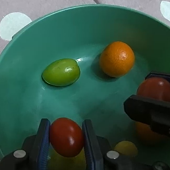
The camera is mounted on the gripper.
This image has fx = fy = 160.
> Please estimate the real-world length of the green fruit located at (61, 72), taking its longest visible dimension.
A: 0.08 m B: 0.03 m C: 0.15 m D: 0.05 m
D
> What is the depth value of the green fruit located at (61, 72)?
A: 0.40 m B: 0.84 m C: 0.19 m
C
> Any idea how wide the green fruit located at (61, 72) is?
A: 0.02 m B: 0.03 m
B
> Pick the nearer of the small red tomato located at (67, 137) and the whole orange located at (116, 58).
A: the small red tomato B: the whole orange
A
